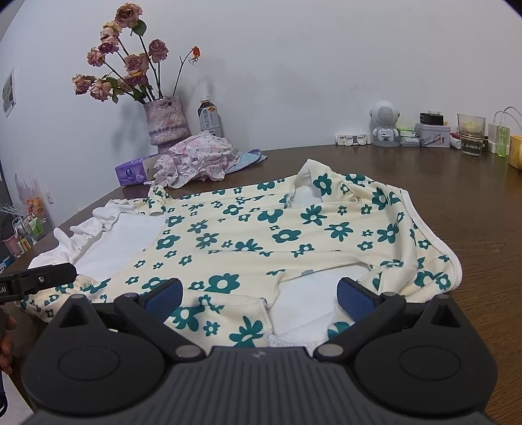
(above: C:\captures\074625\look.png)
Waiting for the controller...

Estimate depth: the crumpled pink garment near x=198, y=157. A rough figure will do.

513 millimetres

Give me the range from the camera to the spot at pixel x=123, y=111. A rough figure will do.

827 millimetres

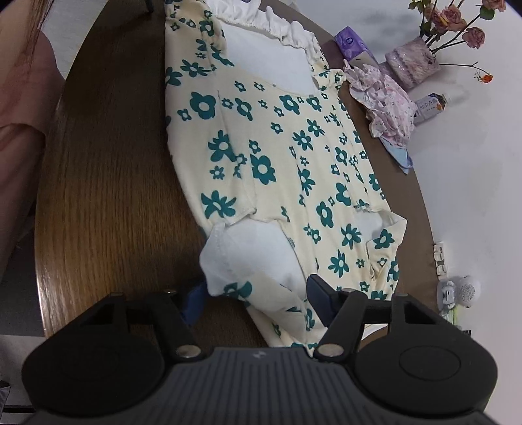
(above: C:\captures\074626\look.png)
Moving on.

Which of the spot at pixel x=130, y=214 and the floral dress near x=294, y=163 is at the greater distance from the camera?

the floral dress near x=294, y=163

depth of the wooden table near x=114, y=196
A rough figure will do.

142 millimetres

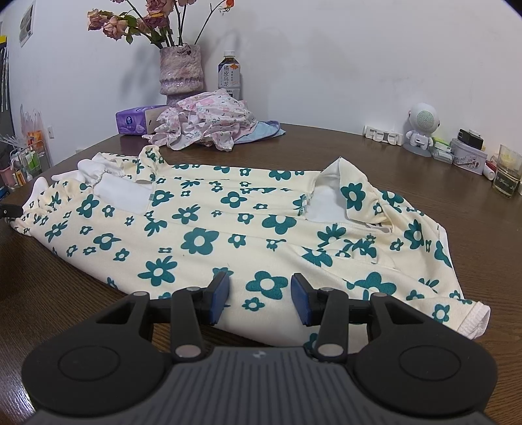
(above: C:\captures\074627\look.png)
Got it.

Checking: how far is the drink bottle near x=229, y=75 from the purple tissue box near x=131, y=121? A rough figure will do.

287 millimetres

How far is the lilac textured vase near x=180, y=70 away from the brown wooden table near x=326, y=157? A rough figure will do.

479 millimetres

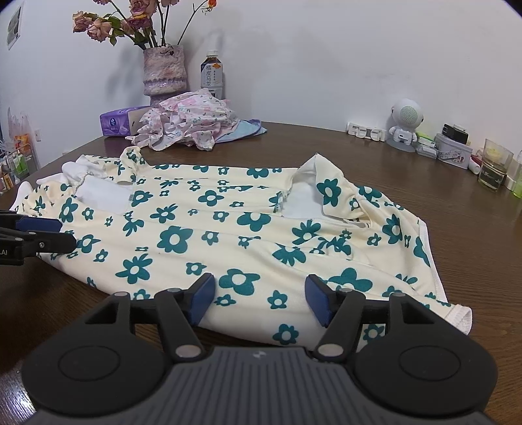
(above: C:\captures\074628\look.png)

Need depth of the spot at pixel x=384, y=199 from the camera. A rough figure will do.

237 millimetres

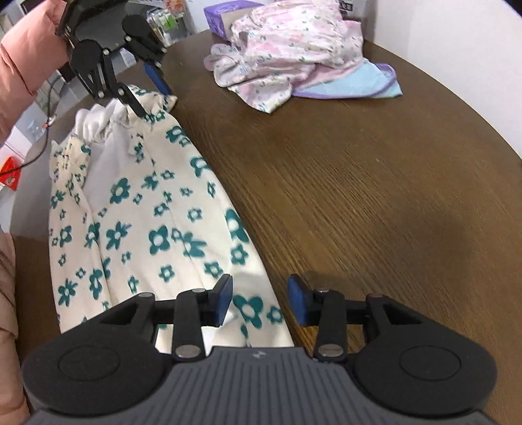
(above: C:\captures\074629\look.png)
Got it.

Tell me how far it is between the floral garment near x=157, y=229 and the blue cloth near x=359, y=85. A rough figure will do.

290 millimetres

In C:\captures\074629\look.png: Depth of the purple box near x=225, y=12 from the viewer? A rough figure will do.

335 millimetres

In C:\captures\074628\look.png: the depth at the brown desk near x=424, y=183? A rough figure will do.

356 millimetres

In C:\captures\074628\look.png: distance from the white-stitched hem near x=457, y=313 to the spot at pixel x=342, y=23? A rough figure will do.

675 millimetres

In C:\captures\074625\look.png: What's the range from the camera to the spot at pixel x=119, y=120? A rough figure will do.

850 millimetres

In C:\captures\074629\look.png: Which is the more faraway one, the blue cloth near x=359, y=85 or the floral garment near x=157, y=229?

the blue cloth

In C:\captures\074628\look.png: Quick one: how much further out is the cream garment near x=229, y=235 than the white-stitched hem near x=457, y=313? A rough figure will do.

85 millimetres

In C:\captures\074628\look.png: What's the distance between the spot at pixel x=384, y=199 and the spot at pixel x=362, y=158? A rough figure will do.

232 millimetres

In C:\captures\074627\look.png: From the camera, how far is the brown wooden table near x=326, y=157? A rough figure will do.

421 millimetres

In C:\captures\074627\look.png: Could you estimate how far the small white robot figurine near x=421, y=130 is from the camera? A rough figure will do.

485 millimetres

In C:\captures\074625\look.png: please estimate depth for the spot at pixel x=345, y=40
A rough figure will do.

546 millimetres

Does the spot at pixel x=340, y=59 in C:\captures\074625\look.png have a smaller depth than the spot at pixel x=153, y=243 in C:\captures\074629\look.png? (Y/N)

N

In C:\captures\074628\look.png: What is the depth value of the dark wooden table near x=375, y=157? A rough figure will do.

443 millimetres

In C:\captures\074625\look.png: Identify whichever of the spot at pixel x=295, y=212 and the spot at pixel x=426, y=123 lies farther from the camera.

the spot at pixel x=426, y=123

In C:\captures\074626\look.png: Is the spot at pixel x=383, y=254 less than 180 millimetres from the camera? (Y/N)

N

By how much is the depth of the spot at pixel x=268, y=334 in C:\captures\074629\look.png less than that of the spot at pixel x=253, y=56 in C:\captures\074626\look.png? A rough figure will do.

114 millimetres

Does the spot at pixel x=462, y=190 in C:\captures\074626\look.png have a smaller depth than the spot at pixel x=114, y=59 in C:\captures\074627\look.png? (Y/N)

Y

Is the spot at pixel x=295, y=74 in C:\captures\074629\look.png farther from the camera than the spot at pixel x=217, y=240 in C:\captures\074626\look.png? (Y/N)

Y

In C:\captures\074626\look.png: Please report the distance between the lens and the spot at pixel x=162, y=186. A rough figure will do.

166 millimetres

